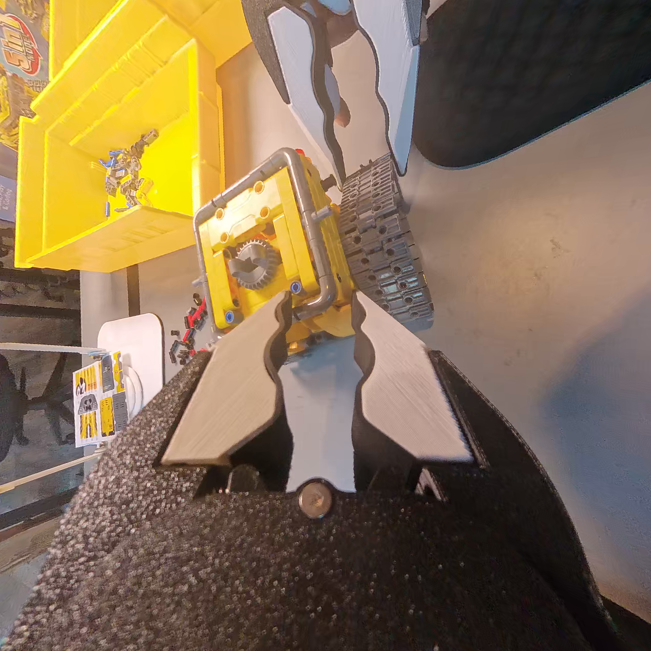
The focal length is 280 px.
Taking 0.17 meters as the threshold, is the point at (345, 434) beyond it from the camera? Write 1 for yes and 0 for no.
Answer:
1
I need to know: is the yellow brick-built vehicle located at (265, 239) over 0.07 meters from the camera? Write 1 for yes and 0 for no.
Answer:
1
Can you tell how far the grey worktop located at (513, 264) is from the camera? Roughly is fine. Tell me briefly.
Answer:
About 0.20 meters.
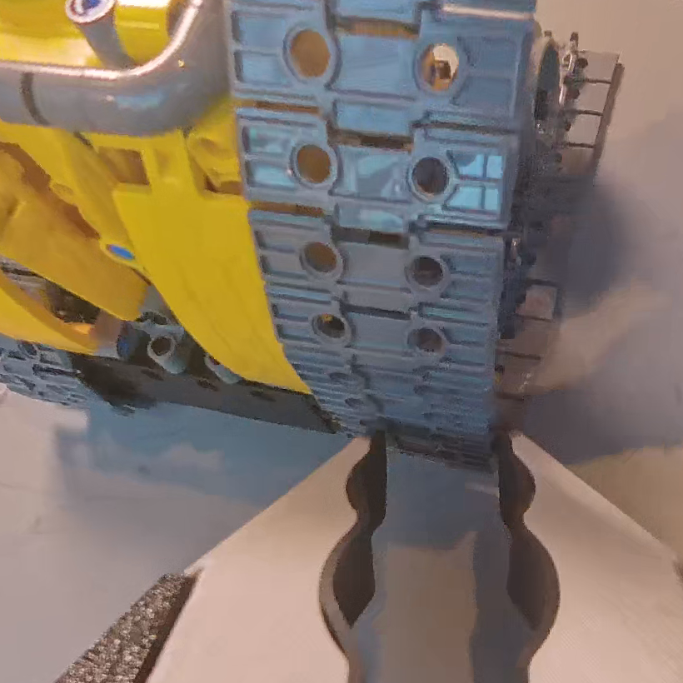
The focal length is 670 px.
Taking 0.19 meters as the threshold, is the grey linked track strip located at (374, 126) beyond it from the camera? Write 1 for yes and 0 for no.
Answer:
0
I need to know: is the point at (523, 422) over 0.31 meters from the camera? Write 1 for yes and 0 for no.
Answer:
0
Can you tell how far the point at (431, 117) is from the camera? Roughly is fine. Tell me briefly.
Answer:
About 0.09 meters.
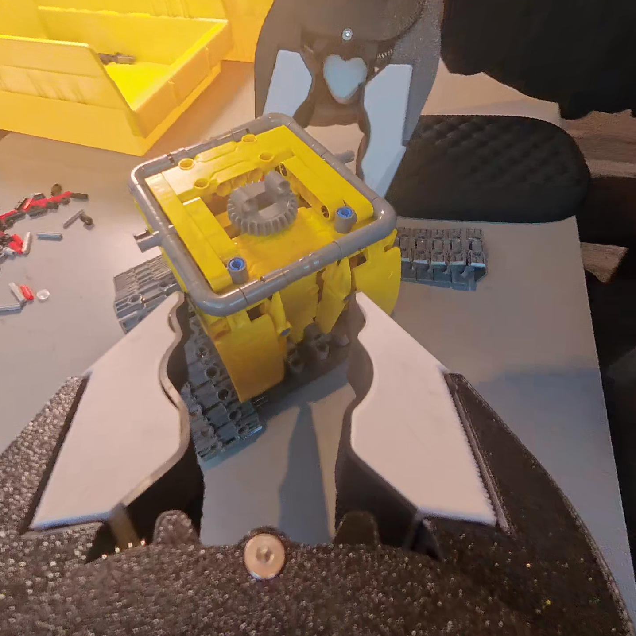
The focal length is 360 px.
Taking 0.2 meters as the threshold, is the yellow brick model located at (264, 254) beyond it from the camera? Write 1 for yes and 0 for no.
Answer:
0
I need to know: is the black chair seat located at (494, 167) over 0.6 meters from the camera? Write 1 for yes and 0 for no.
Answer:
0
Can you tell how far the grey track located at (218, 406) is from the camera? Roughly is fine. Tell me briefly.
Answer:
About 0.18 meters.
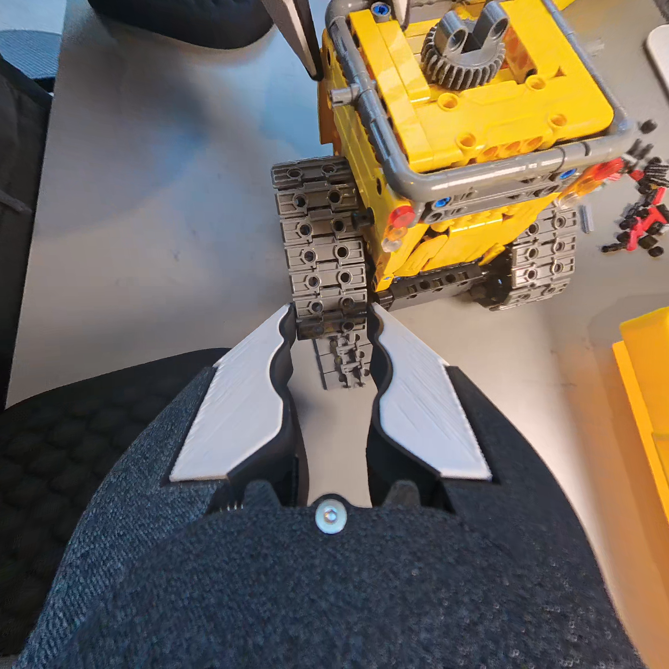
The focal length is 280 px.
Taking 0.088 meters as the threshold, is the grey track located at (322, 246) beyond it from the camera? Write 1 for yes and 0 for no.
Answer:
1
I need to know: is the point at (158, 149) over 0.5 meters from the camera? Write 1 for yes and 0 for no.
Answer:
0
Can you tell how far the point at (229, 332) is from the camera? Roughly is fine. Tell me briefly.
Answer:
About 0.19 meters.
